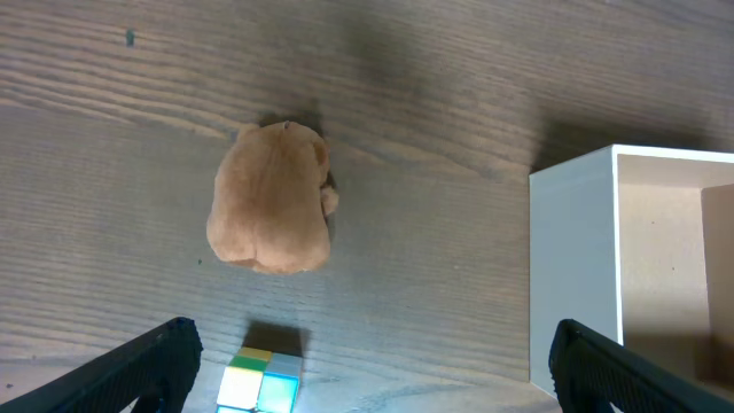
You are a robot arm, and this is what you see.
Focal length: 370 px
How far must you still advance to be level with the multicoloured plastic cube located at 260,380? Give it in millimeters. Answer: ~105 millimeters
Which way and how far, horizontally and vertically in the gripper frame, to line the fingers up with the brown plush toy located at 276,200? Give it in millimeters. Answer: left by 58 millimeters / down by 26 millimeters
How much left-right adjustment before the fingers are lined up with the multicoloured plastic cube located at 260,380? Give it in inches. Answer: left by 2.9 inches
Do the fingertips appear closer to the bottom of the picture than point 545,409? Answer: no
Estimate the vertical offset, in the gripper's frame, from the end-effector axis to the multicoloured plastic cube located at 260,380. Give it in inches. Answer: down by 5.7 inches
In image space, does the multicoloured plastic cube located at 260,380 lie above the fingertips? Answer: no
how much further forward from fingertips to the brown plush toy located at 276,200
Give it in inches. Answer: ~5.5 inches
